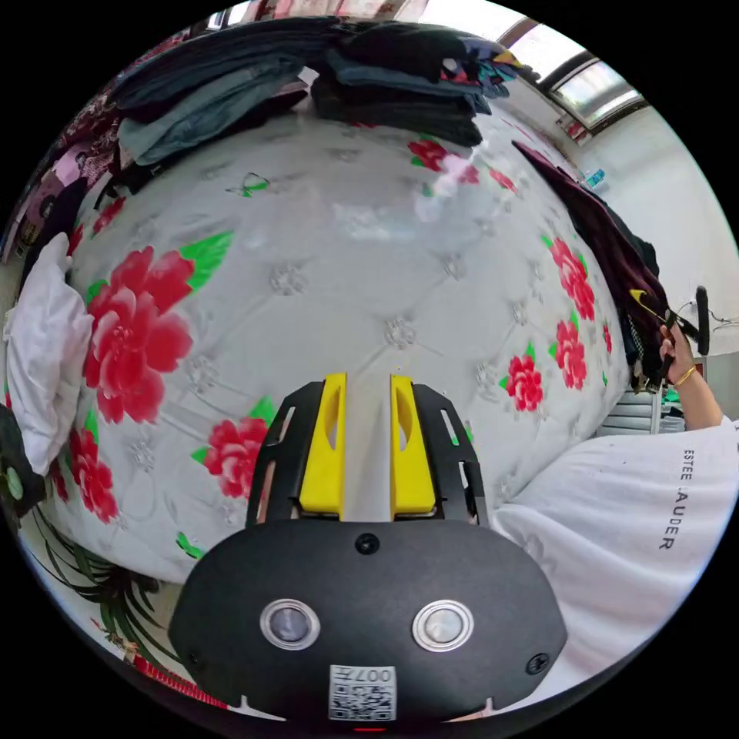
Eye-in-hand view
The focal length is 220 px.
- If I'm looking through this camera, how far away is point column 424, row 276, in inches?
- About 9.7 in.
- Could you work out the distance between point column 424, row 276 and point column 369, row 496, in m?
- ~0.262 m
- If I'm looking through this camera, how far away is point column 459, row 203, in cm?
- Depth: 28.0 cm.
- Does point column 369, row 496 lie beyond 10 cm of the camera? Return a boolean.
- True
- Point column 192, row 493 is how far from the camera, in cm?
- 16.3 cm.
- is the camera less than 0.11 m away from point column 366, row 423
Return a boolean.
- False
